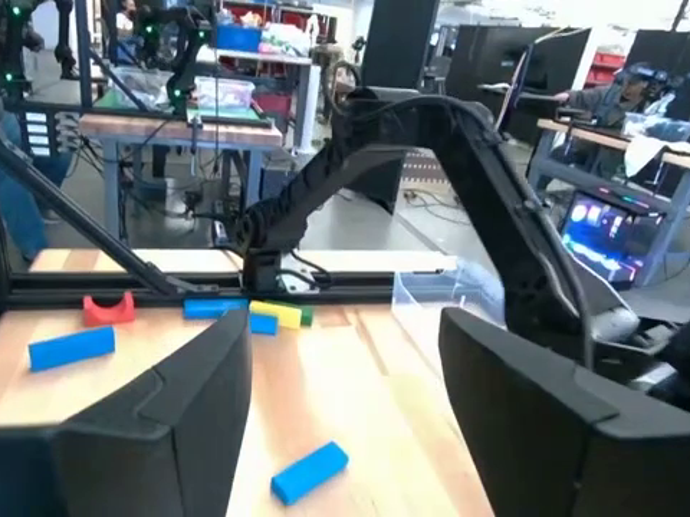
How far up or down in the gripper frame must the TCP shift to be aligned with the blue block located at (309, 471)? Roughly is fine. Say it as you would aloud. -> Down by eleven inches.
